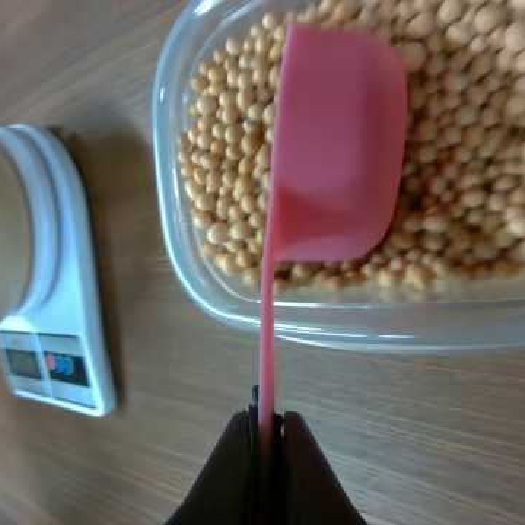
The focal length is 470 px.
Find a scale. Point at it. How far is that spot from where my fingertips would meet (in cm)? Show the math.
Where the fingertips would meet: at (268, 435), depth ≈ 9.5 cm
Scale: at (48, 334), depth ≈ 35.4 cm
Ahead = object depth − fingertip depth = 35.4 − 9.5 = 25.9 cm
Right of the fingertips ≈ -16.5 cm
Down from the fingertips ≈ 2.0 cm
Total distance = √(ahead² + right² + down²) = √(25.9² + (-16.5)² + 2.0²) = 30.8 cm
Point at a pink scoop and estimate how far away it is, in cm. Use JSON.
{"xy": [340, 121], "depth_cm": 12.0}
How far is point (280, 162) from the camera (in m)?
0.119
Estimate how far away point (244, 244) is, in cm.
17.6
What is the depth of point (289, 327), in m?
0.151
